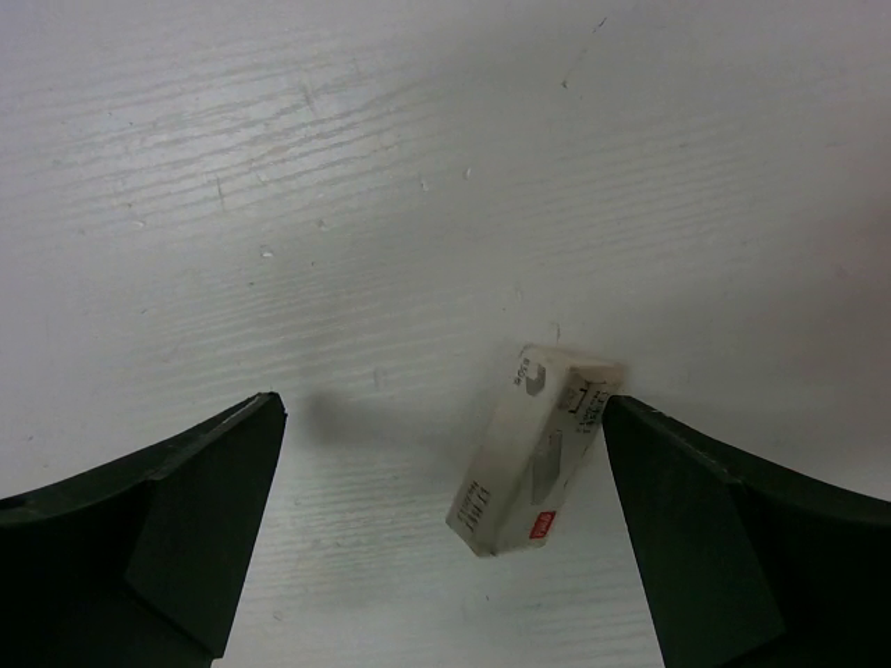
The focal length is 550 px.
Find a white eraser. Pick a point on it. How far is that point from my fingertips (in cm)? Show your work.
Where the fingertips would meet: pixel (440, 408), depth ≈ 14.9 cm
White eraser: pixel (546, 420), depth ≈ 14.1 cm
Ahead = object depth - fingertip depth = 14.1 - 14.9 = -0.8 cm
Right of the fingertips ≈ 2.7 cm
Down from the fingertips ≈ 0.2 cm
Straight-line distance = √(ahead² + right² + down²) = √((-0.8)² + 2.7² + 0.2²) = 2.8 cm
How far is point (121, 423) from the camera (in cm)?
16.9
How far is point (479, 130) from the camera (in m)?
0.152
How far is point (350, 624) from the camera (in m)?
0.174
